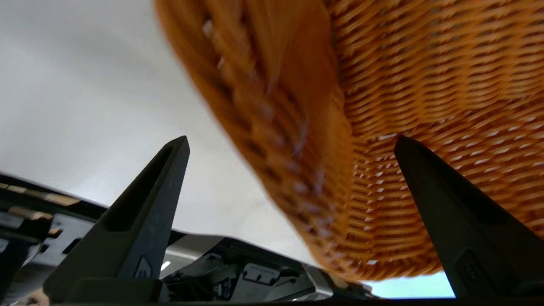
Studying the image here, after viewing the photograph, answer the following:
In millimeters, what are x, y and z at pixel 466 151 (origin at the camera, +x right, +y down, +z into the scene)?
(112, -3, 160)

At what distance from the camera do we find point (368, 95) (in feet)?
0.52

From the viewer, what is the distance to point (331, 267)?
133 millimetres

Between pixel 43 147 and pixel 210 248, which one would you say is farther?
pixel 210 248

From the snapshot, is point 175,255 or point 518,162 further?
point 175,255

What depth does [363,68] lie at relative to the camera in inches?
5.86

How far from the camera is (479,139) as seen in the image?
15.9cm

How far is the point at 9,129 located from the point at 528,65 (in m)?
0.31

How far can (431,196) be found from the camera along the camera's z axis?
9.5 cm

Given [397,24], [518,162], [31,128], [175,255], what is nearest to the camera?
[397,24]

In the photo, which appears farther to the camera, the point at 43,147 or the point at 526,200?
the point at 43,147

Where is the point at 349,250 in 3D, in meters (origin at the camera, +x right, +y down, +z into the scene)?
(0.037, 0.048, 0.139)

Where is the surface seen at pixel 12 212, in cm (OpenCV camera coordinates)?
(-24.9, 5.2, 25.6)

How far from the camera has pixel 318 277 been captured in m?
0.51

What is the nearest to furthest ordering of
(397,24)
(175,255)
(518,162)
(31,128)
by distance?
(397,24) < (518,162) < (31,128) < (175,255)

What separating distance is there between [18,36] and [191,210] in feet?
0.55

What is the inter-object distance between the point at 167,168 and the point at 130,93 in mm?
88

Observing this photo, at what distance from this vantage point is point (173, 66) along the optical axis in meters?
0.15

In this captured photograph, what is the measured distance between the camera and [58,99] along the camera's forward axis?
0.16 meters

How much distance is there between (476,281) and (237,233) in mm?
240

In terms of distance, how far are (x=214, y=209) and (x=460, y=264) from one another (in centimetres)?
20.7

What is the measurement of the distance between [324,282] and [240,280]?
0.18 meters

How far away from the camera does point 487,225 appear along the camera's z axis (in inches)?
2.94
